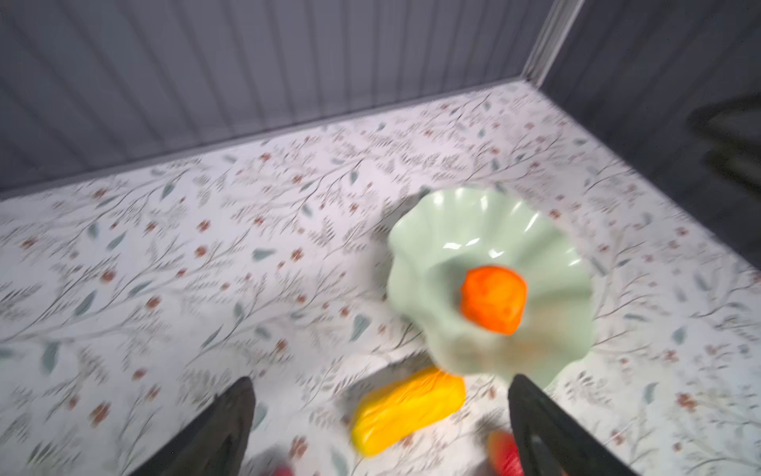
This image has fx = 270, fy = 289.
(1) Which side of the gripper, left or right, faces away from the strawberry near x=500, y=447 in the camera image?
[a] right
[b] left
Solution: [b] left
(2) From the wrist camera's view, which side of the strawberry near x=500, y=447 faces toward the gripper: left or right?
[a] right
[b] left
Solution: [b] left
